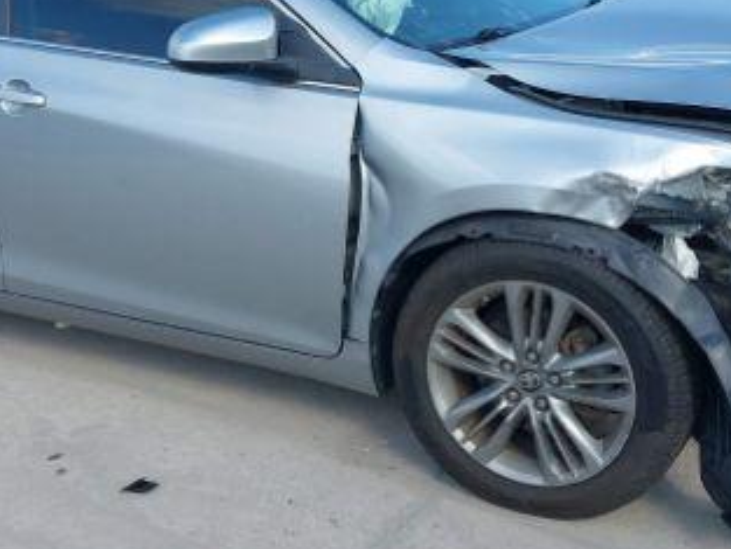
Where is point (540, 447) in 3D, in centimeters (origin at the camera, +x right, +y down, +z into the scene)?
(46, 45, 328)

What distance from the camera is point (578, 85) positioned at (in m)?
3.18

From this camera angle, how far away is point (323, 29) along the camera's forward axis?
11.0ft

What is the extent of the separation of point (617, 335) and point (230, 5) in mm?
1437

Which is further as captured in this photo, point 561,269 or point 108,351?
point 108,351

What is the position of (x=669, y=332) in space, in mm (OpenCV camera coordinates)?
(728, 140, 3022)

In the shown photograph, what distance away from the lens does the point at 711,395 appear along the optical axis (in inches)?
122

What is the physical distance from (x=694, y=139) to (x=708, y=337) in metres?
0.47

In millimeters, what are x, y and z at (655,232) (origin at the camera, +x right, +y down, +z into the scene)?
(716, -105, 3106)

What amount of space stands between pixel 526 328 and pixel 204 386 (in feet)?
4.59

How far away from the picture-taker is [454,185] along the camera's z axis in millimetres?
3157

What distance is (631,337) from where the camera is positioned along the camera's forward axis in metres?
3.03

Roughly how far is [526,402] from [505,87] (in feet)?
2.71

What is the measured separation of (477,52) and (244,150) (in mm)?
700

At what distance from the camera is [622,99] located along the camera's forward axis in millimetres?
3108

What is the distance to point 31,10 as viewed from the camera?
3.87 metres

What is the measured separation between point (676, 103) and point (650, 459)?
0.88m

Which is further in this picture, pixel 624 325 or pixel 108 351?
pixel 108 351

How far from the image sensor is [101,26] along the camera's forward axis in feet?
12.3

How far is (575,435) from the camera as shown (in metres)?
3.23
